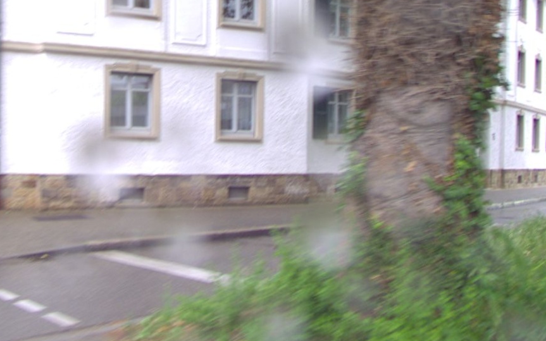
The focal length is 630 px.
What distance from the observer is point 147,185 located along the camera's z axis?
15.7 m

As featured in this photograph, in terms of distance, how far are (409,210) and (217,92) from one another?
40.5 feet

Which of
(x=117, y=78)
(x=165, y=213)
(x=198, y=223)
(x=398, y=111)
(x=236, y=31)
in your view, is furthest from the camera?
(x=236, y=31)

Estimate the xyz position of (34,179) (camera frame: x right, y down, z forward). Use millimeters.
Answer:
(-5698, 229, 14361)

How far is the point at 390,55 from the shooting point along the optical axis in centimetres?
504

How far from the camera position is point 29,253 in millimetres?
9632

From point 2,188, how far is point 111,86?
3.59 metres

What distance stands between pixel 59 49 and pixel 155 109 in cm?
285

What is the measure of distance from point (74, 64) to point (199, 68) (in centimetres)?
340

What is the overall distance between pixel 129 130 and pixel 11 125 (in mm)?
2970

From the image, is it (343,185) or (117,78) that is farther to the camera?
(117,78)

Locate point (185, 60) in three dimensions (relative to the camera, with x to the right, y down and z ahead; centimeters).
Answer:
(-229, -276, 1618)

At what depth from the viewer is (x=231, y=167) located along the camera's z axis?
17.1 meters

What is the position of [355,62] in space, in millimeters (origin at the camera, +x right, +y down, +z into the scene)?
(636, -821, 5150)

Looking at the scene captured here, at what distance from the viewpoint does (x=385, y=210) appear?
5.01 m

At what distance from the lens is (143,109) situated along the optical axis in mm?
16256

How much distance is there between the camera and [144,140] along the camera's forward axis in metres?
15.7

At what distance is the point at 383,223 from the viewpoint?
4988mm

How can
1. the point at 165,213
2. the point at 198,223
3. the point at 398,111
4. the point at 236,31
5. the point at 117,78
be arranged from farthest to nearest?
1. the point at 236,31
2. the point at 117,78
3. the point at 165,213
4. the point at 198,223
5. the point at 398,111

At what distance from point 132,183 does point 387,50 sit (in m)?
11.4

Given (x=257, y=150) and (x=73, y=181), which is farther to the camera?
(x=257, y=150)

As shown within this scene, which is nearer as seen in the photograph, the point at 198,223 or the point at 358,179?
the point at 358,179

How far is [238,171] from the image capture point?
17173 mm
